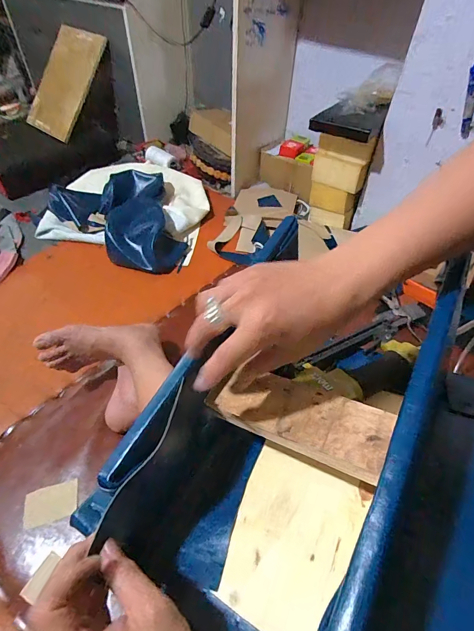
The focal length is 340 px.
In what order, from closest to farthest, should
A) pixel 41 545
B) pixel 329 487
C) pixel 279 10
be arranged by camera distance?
pixel 329 487
pixel 41 545
pixel 279 10

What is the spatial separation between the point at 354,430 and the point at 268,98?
115.1cm

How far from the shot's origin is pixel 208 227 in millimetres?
1104

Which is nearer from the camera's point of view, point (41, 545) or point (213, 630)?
point (213, 630)

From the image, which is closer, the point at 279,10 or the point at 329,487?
the point at 329,487

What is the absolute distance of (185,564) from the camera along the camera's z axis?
0.324m

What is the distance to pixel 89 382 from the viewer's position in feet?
2.401

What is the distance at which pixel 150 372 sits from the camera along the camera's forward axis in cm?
62.7

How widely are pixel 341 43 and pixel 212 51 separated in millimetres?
457

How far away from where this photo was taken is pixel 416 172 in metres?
0.888

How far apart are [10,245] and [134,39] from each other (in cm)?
83.3

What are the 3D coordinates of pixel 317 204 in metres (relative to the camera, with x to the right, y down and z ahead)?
(0.251, -0.346, 1.068)

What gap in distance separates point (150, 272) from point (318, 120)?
0.609 m

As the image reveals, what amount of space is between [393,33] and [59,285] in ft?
3.528

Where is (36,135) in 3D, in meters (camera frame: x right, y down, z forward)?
(-0.770, -0.695, 1.318)

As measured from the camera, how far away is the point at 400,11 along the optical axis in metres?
0.783

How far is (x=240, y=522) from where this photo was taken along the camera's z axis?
0.353 meters

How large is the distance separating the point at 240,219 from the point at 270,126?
36.8 centimetres

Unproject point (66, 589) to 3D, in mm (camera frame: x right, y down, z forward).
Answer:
(-111, 179, 224)

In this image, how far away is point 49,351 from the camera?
24.95 inches

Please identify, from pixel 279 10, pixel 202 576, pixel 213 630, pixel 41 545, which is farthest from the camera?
pixel 279 10

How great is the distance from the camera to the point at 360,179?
3.120 ft

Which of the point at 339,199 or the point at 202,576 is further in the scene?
the point at 339,199
